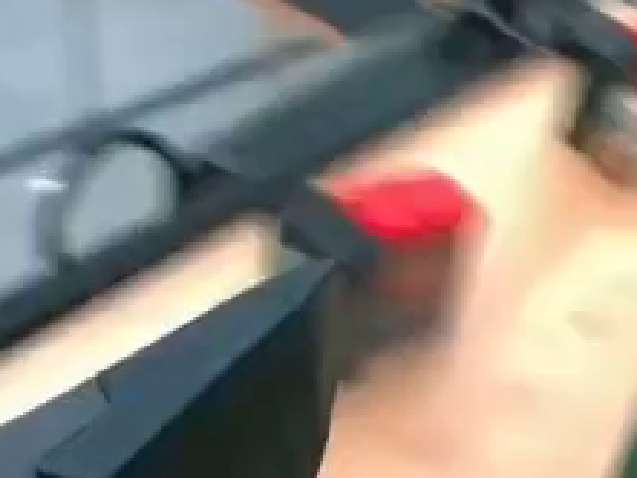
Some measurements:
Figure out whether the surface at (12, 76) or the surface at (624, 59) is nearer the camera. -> the surface at (624, 59)
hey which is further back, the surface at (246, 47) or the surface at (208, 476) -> the surface at (246, 47)
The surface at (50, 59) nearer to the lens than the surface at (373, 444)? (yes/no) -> no
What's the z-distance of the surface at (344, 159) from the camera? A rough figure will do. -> about 25 inches
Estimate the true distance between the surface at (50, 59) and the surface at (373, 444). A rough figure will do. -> about 83 inches
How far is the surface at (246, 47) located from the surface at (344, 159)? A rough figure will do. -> about 78 inches
